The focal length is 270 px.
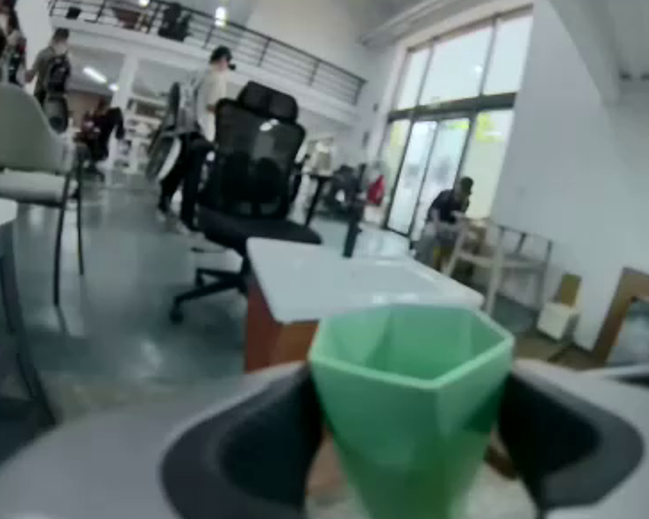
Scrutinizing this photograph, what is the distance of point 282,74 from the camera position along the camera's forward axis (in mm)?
5276

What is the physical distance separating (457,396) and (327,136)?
650.9 cm

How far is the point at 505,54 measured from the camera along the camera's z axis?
2814 millimetres

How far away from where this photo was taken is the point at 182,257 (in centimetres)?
182.4

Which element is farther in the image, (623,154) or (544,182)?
(544,182)

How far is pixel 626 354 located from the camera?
1.13m

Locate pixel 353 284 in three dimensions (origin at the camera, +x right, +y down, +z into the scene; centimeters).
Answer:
(7.0, 6.1, 65.8)

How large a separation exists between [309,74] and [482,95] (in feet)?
13.02

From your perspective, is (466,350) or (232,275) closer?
(466,350)

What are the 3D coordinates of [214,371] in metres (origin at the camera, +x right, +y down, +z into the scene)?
(-0.410, 0.406, 0.982)

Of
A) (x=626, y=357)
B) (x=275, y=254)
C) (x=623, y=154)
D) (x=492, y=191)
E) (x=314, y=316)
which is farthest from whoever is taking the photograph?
(x=492, y=191)

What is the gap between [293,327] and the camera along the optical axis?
0.49 m

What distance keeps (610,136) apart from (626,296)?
164.9cm

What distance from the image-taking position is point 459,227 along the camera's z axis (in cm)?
241.5

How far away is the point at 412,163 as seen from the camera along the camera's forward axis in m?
4.72

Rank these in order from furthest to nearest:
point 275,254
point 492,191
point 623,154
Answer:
point 492,191 → point 623,154 → point 275,254

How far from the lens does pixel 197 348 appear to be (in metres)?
1.07

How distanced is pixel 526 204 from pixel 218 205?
3023mm

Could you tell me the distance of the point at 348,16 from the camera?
16.443 ft

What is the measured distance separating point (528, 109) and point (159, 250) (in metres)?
4.00

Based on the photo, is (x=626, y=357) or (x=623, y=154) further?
(x=623, y=154)

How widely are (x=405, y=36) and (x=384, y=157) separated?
113.95 inches

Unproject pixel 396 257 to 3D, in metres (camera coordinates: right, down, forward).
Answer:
(0.270, -0.004, 0.996)
